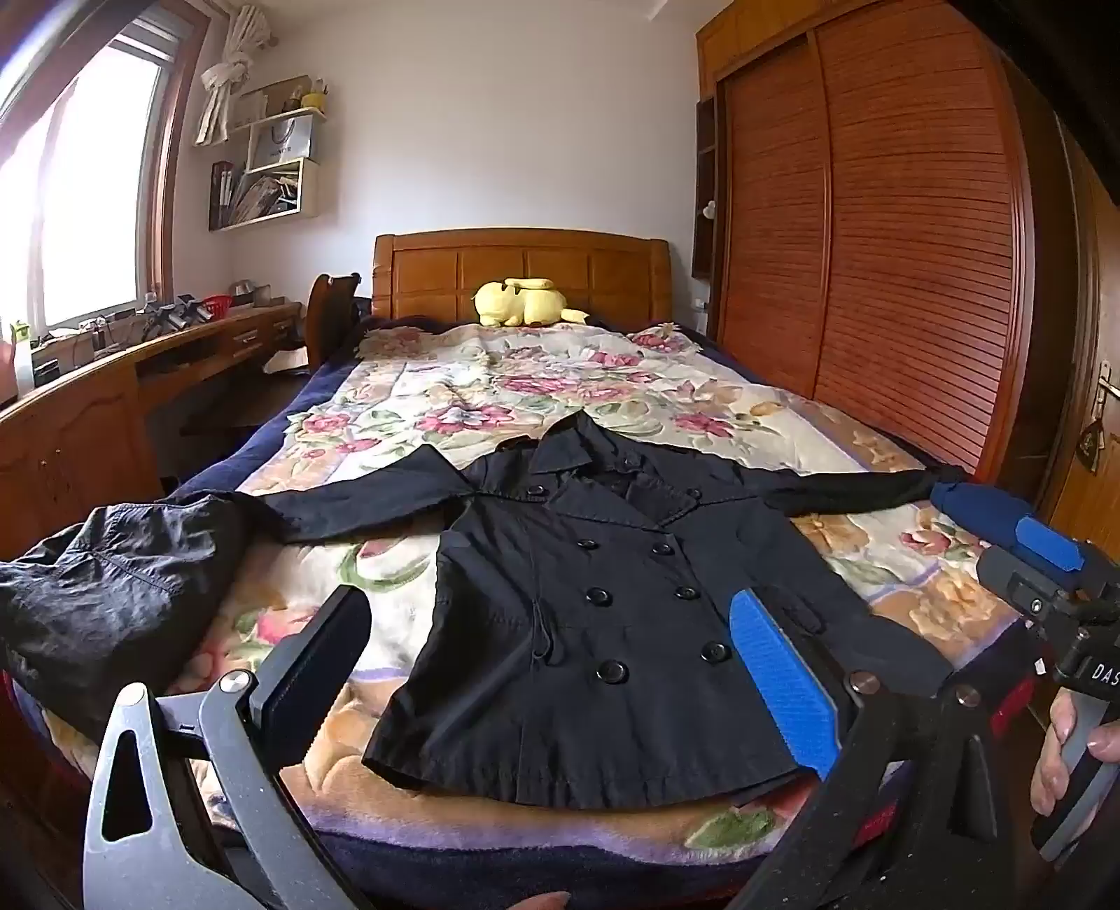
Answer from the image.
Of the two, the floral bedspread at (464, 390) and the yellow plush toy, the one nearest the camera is the floral bedspread.
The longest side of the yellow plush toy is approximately 0.4 metres.
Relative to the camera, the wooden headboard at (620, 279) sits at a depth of 1.9 metres.
